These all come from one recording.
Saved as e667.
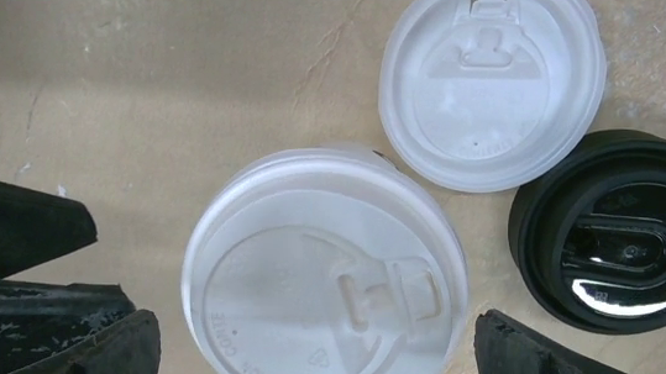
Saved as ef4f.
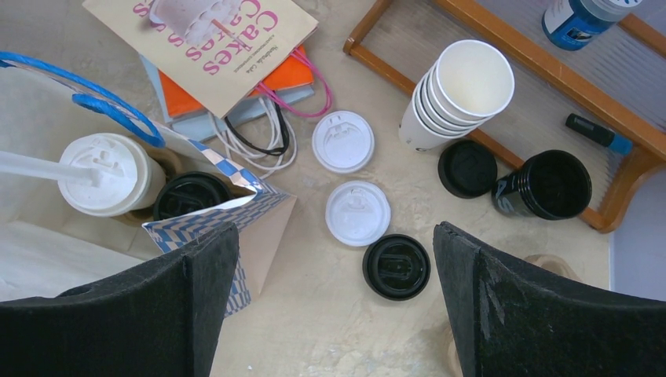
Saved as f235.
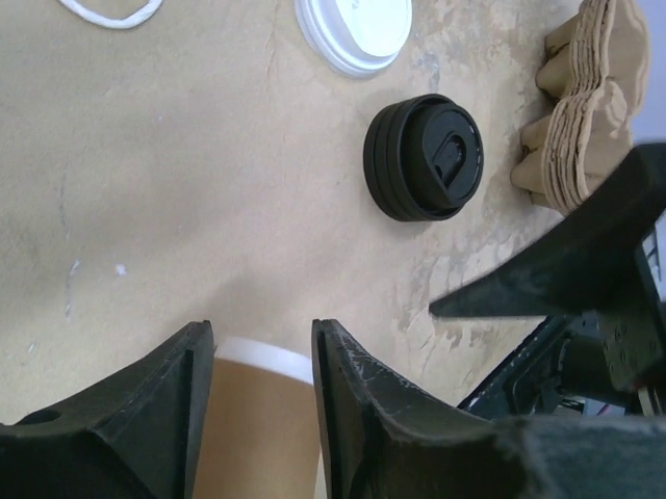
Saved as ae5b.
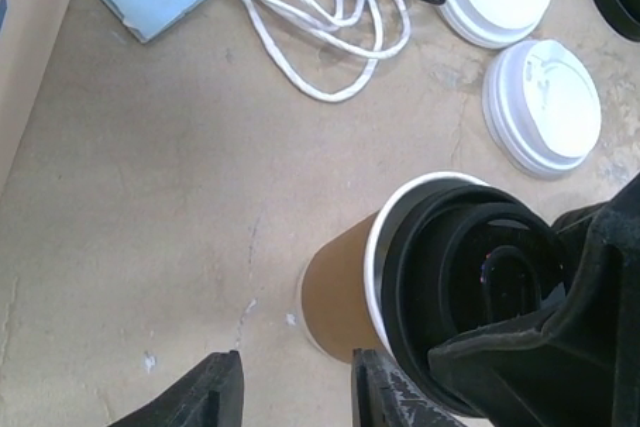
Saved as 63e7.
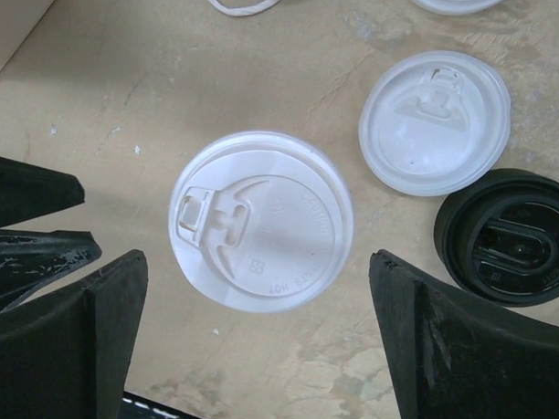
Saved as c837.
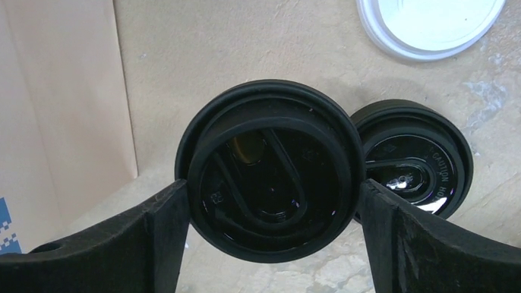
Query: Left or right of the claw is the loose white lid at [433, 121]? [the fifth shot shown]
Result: Right, I think.
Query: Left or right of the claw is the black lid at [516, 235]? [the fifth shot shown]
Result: Right, that's it.
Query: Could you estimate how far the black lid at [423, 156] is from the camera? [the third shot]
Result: It's roughly 28.8 cm from the lens.
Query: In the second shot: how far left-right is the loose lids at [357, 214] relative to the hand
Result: It's 2.8 cm to the right.
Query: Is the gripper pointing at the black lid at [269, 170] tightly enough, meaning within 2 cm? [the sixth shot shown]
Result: yes
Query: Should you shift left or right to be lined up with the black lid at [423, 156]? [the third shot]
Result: Right for the black lid at [423, 156].
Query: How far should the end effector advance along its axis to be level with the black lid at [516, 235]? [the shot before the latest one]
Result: 6.1 cm or so.
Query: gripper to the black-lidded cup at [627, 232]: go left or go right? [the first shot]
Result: Looks like right.
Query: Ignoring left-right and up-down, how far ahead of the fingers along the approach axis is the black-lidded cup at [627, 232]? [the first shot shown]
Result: Close to 6.6 cm.
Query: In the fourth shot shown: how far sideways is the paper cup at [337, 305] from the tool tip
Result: About 1.1 cm to the right.
